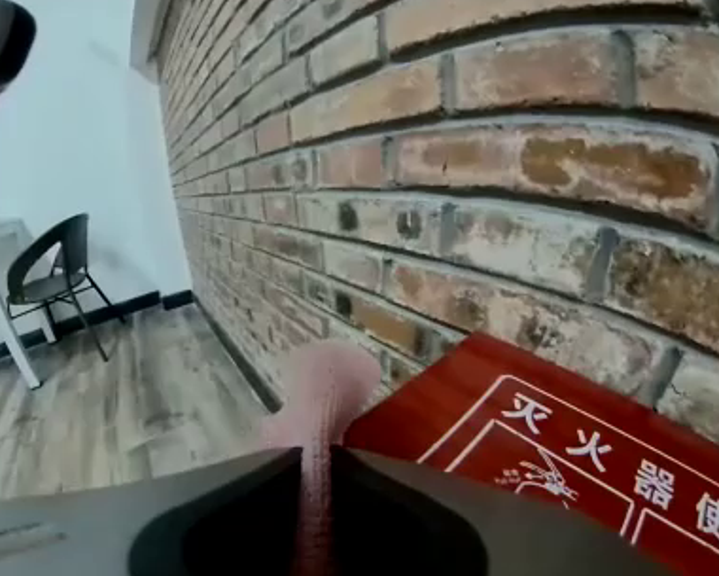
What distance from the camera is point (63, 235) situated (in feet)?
2.835

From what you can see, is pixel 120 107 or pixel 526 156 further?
pixel 120 107

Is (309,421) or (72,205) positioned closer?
(309,421)

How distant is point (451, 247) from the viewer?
235mm

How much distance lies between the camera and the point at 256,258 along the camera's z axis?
585mm

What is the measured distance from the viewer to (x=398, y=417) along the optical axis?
145 mm

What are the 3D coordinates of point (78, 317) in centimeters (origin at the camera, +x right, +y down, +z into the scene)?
(-167.3, 14.5, 122.3)

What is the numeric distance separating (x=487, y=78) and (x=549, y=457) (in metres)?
0.232

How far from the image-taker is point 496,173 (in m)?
0.191

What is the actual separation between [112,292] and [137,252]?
0.994 feet

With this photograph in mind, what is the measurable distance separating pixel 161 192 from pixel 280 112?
4.663ft

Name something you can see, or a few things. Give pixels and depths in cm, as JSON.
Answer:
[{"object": "black chair", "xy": [67, 275], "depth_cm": 90.2}, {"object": "pink cloth", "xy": [316, 404], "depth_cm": 10.2}]

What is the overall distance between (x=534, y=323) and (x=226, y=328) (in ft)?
3.609

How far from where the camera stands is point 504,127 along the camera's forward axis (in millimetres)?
176

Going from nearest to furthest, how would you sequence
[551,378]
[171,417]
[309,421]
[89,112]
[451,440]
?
[309,421] < [451,440] < [551,378] < [171,417] < [89,112]

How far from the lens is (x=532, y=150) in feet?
0.550

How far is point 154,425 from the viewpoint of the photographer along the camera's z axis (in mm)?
702

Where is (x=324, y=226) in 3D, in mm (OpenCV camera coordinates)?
(-44, -80, 364)
